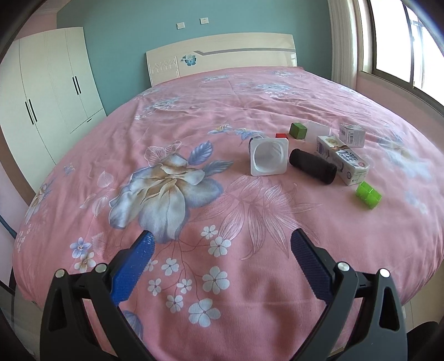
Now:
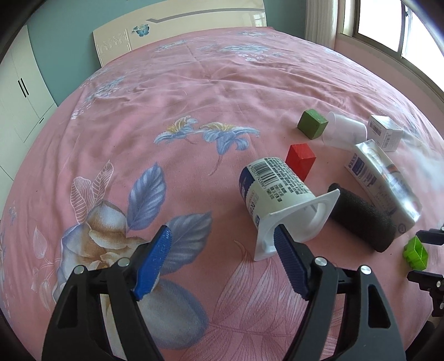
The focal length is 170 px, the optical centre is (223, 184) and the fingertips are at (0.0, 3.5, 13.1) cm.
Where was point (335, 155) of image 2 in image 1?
[309, 146]
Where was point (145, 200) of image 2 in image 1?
[200, 154]
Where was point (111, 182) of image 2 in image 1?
[180, 147]
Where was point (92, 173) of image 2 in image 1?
[163, 144]
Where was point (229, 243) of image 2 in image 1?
[240, 168]
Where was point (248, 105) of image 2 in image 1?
[263, 122]
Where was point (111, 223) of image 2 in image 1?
[178, 162]
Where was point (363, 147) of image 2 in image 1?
[323, 137]
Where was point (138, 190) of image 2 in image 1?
[197, 150]
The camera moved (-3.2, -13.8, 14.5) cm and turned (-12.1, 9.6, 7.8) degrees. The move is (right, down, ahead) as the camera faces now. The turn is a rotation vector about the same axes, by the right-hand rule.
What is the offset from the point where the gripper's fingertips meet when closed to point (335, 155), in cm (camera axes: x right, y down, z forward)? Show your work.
In image 1: (309, 146)
Lens distortion: too large to triangulate
Depth ≈ 18.8 cm
Right of the camera ≈ 14.8 cm
Down from the camera ≈ -3.8 cm
From the fingertips = (right, down, depth) - fingertips = (14.8, -3.8, 18.8) - (0.0, 3.5, 13.1) = (14.8, -7.3, 5.7) cm
Would the fingertips close on that exact spot? no
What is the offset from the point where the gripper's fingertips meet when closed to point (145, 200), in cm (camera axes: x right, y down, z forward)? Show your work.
In image 1: (200, 154)
Lens distortion: small
With the camera's turn undone = (200, 154) rotated by (12.1, -9.6, -7.8) degrees = (161, 119)
Shift in y = 119 - 200 = -81 px
Pixels from centre = 119 - 184 = -65 px
Depth = (focal length · move down - pixels from centre · move ahead) / shift = (170 · (-13.8) - (-65) · 14.5) / (-81) = (-2346 - (-942.5)) / (-81) = -1403.5 / (-81) = 17.3 cm
Right of the camera ≈ -8.7 cm
Down from the camera ≈ 1.8 cm
From the fingertips = (right, down, depth) - fingertips = (-8.7, 1.8, 17.3) - (0.0, 3.5, 13.1) = (-8.7, -1.7, 4.2) cm
Would the fingertips close on that exact spot? no
